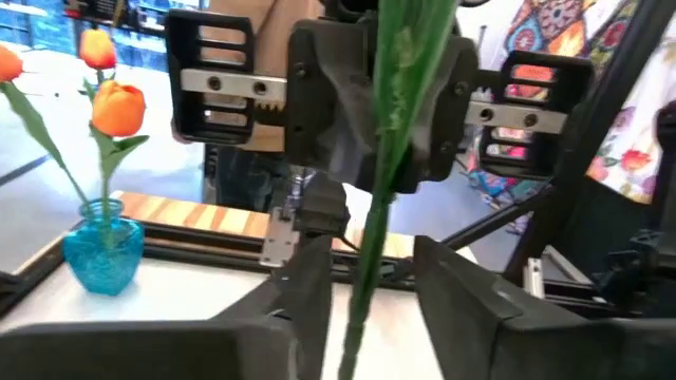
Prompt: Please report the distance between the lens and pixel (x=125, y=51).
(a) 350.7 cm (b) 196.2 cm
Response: a

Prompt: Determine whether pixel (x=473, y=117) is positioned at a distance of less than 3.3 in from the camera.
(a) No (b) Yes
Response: a

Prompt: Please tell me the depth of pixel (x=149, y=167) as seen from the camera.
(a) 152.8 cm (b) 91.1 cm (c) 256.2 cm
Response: c

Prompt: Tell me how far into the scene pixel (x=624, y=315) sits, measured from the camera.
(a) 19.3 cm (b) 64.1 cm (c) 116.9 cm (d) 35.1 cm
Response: b

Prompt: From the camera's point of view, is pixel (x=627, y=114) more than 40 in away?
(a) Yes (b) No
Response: a

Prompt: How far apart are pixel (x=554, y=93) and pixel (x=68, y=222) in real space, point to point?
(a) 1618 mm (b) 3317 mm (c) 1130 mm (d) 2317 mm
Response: d

